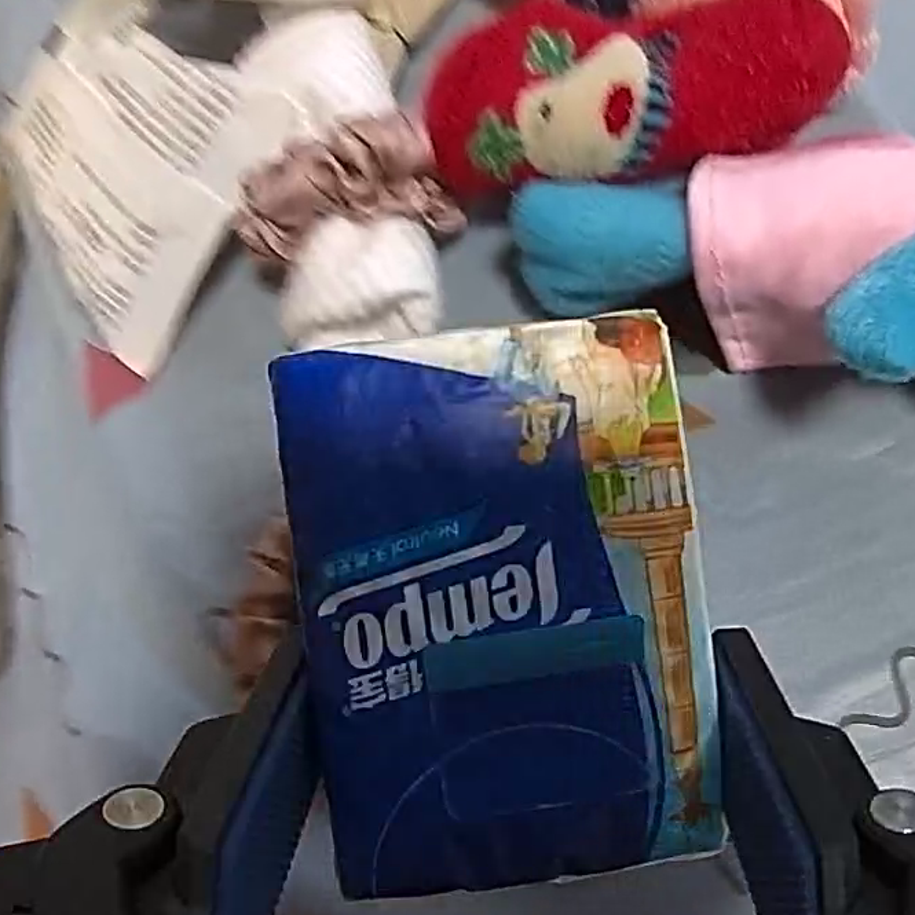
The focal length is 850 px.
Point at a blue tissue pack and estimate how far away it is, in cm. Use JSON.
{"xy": [490, 491], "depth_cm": 9.8}
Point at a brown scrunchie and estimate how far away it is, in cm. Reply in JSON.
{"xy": [368, 168], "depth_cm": 17.9}
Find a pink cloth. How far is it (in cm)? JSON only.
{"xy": [789, 224], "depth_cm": 15.0}
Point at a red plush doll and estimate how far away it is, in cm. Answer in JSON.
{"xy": [551, 88], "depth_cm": 17.1}
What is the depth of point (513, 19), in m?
0.18
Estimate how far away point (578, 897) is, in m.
0.14
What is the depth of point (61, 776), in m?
0.17
